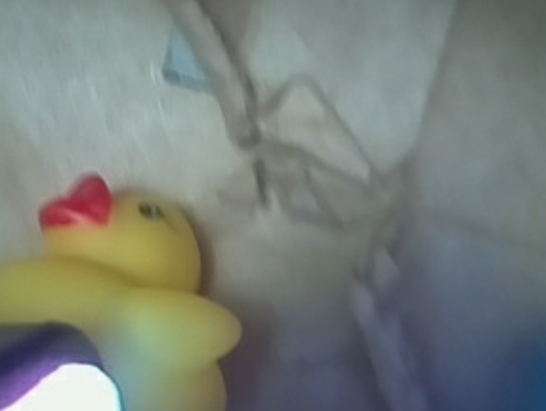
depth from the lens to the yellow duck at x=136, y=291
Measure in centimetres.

The yellow duck at x=136, y=291 sits about 8.1 cm away.

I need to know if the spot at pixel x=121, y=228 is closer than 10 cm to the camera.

yes

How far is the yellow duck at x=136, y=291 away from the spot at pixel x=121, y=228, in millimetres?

I get 8 mm.

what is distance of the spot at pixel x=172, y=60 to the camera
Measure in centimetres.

Estimated at 8.9 cm.

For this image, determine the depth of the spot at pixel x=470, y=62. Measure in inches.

Close to 3.4 in.

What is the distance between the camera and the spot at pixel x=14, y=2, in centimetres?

It's about 8.9 cm away.

